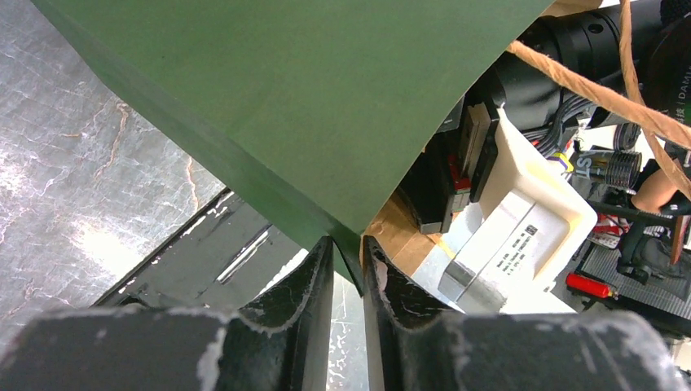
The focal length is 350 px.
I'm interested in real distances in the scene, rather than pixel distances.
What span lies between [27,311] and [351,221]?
31.9cm

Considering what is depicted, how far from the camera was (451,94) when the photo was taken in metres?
0.113

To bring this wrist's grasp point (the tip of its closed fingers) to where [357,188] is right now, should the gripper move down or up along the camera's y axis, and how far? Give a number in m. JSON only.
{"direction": "up", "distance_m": 0.021}

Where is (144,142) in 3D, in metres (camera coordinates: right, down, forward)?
(-0.178, -0.047, 0.301)

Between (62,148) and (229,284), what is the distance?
19.4cm

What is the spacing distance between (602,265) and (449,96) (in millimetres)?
4628

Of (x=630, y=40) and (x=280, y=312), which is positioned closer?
(x=280, y=312)

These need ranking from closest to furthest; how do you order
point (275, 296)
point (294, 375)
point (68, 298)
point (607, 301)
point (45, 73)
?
point (294, 375)
point (275, 296)
point (45, 73)
point (68, 298)
point (607, 301)

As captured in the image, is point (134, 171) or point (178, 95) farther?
point (134, 171)

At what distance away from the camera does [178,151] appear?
12.60 inches

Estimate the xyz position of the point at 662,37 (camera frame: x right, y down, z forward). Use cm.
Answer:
(12.3, -6.3, 13.7)

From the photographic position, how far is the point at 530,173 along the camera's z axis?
0.436 feet

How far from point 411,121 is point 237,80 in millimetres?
59

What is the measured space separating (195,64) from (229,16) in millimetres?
22

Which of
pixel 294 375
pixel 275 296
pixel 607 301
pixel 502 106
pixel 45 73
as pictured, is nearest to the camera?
pixel 294 375

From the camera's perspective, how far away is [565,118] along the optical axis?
6.26 inches

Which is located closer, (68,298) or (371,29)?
(371,29)

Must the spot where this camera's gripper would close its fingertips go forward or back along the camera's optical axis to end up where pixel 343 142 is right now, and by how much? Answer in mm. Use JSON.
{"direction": "back", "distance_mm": 37}

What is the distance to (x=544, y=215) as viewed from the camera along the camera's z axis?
13.1cm

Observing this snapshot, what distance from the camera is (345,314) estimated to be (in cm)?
50.3

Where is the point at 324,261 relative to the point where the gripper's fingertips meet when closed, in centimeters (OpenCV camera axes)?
(-0.6, 0.2, -3.7)

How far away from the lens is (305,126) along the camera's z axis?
0.114 m

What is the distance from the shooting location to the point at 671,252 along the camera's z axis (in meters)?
3.171

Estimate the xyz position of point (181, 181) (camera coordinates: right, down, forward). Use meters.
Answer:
(-0.159, -0.015, 0.328)

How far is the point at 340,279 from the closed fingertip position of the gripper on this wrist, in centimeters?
34.6

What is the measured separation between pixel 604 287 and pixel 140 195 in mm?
4522

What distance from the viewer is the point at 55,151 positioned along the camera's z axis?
0.265 metres
